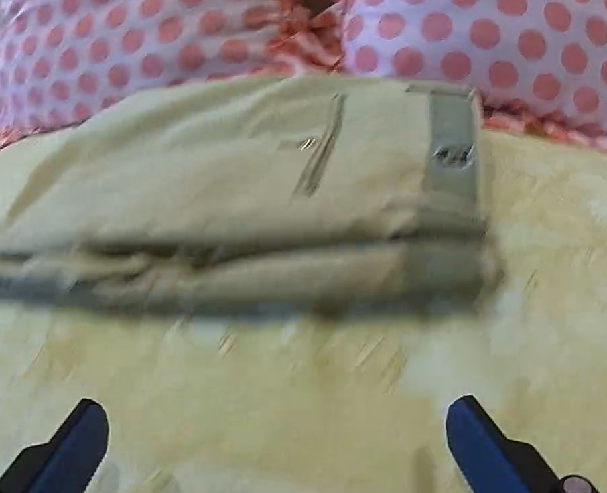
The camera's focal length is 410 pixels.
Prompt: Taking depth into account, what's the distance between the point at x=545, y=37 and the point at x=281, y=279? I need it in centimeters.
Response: 33.3 centimeters

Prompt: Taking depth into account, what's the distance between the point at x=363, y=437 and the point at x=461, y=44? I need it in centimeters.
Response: 34.2 centimeters

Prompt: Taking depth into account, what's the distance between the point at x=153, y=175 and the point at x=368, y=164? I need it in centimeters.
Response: 13.0 centimeters

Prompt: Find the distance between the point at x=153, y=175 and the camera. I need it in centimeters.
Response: 24.3 centimeters

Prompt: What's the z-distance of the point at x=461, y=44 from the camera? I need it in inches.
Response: 12.8 inches

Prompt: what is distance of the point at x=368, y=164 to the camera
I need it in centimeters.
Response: 23.0 centimeters

